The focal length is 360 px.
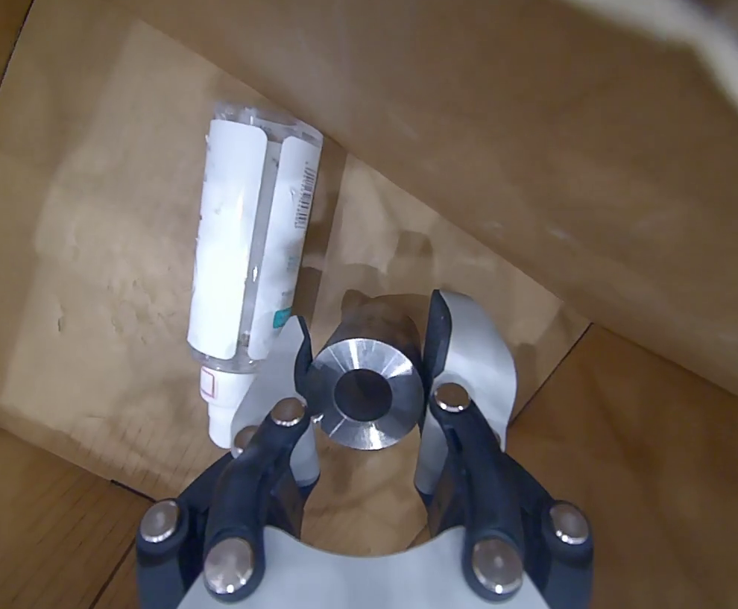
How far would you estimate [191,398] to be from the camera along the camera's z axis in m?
0.186

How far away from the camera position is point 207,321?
0.131 metres

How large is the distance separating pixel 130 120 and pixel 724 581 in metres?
0.263

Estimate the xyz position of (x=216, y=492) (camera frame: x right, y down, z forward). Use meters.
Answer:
(-0.029, 0.036, 0.070)

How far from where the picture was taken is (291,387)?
9.7cm

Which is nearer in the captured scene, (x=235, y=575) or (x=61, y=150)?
(x=235, y=575)

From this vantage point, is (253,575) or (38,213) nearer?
(253,575)

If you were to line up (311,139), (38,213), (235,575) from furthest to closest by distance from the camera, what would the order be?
(38,213)
(311,139)
(235,575)

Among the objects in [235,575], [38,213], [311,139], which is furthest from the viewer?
[38,213]

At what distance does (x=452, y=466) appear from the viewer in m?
0.076

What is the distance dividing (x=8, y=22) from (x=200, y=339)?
0.147 metres

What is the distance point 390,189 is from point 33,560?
225 millimetres

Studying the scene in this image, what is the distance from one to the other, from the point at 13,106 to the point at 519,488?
22.7cm

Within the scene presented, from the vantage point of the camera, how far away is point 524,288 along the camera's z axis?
0.171 m

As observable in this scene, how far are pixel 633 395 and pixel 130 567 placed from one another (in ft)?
0.804

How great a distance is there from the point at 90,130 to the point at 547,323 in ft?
0.734

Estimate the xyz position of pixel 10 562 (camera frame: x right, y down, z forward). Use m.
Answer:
(-0.153, 0.110, 0.147)

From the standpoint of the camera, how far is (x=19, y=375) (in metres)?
0.182

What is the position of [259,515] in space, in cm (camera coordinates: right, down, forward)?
(-2.0, 3.7, 6.5)

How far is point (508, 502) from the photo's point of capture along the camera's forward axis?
65 millimetres

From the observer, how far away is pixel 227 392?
14.2 cm

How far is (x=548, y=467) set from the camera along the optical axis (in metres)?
0.167

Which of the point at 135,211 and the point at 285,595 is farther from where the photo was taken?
the point at 135,211
